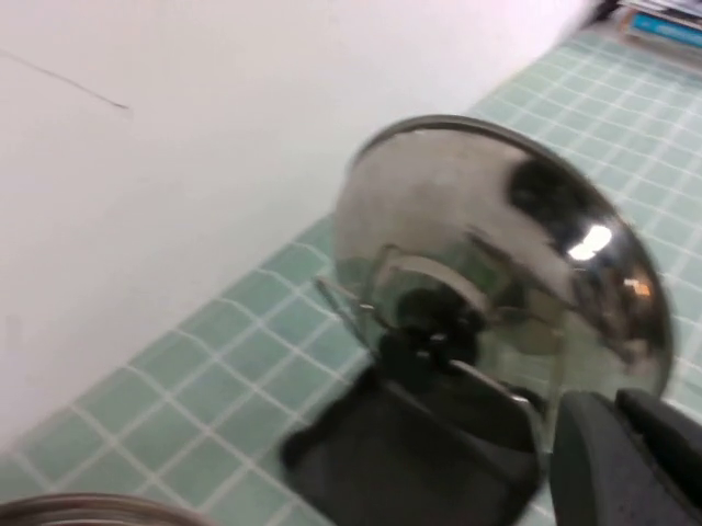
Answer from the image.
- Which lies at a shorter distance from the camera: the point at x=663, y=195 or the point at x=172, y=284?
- The nearer one is the point at x=172, y=284.
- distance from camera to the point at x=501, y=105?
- Maybe 85.2 centimetres.
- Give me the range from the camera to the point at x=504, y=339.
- Estimated at 36.8 centimetres.
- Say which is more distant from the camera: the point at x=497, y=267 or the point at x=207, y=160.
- The point at x=207, y=160 is further.
